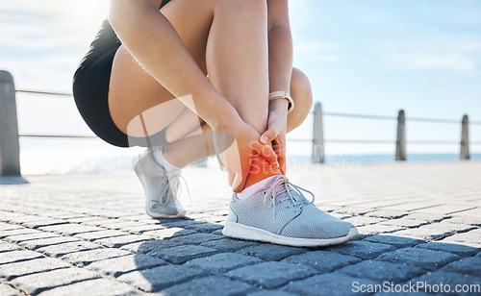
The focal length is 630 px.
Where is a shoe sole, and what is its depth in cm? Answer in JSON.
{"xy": [281, 239], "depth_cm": 116.7}
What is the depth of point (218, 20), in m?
1.244
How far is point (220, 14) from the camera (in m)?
1.244
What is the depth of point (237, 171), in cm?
120.3
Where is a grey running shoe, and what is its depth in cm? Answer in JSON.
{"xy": [285, 218], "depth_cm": 117.8}
